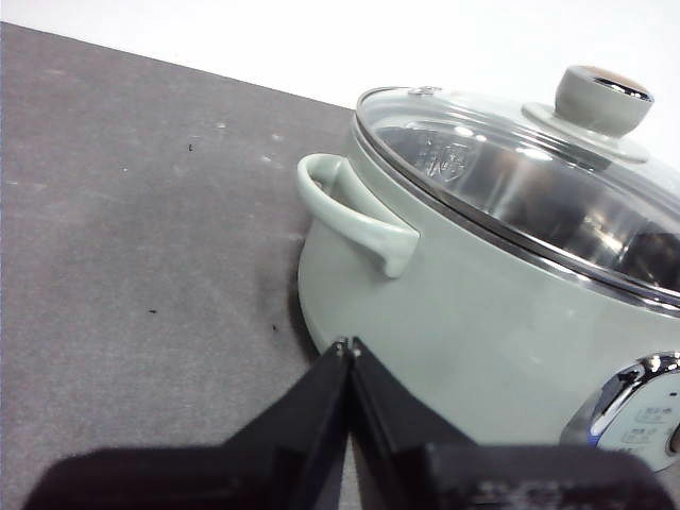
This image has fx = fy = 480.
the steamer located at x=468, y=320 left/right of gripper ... right
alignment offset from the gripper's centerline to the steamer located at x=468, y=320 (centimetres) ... 5 right, then 3 down
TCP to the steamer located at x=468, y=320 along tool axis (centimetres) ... 7
